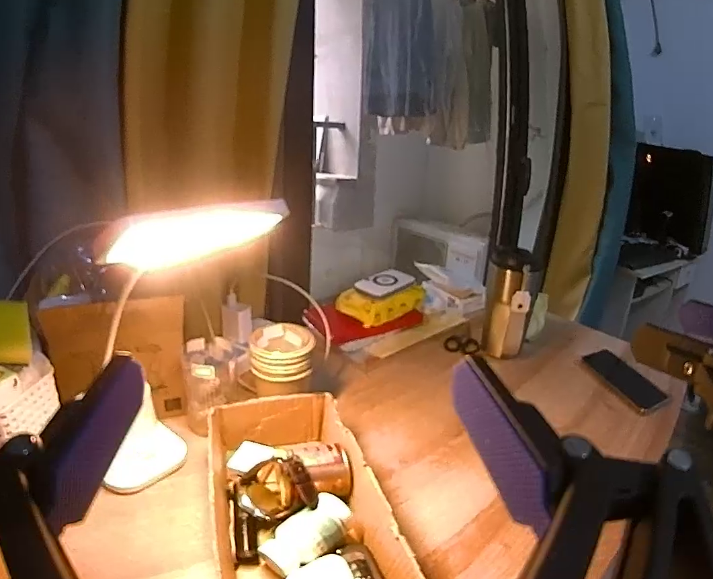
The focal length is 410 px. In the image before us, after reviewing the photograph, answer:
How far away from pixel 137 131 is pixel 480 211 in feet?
7.504

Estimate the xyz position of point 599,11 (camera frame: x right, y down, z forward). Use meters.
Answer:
(0.832, -0.843, 0.931)

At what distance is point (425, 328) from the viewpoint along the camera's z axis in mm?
710

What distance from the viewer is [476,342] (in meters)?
0.678

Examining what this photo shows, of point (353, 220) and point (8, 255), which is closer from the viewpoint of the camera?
point (8, 255)

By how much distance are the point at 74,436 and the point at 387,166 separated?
261.9 cm

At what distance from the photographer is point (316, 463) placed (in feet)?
1.126

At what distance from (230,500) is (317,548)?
0.322 ft

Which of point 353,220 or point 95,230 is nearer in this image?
point 95,230

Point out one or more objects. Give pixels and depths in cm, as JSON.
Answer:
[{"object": "white basket", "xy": [12, 406], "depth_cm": 25.2}, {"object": "open cardboard box", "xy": [368, 477], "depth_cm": 31.7}, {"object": "watch", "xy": [274, 487], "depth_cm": 34.7}, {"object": "wooden desk", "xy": [425, 420], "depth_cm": 49.7}, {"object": "lit desk lamp", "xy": [193, 238], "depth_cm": 24.6}, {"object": "brown can", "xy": [321, 468], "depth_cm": 33.9}]

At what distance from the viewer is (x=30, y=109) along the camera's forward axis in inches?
12.53

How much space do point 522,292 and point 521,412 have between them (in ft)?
1.707

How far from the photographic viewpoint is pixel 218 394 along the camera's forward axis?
409 mm

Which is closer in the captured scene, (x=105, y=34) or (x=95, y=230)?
(x=105, y=34)

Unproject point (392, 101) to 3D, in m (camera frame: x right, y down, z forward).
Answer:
(0.184, -0.838, 1.717)

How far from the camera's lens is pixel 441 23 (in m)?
1.469

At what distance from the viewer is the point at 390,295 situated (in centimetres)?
65.6

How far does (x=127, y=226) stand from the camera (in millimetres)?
185
